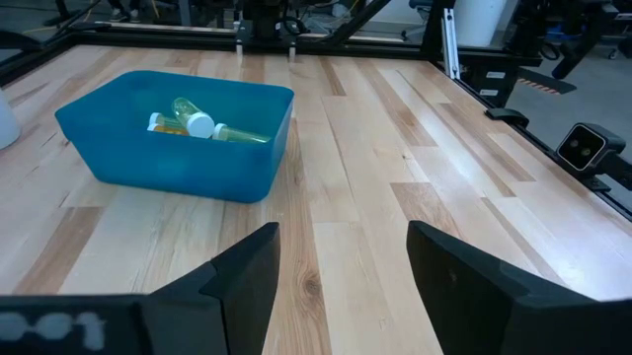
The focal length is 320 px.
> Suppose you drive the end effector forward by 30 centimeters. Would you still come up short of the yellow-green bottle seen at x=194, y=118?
No
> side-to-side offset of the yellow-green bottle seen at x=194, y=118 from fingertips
Left 13.0 centimeters
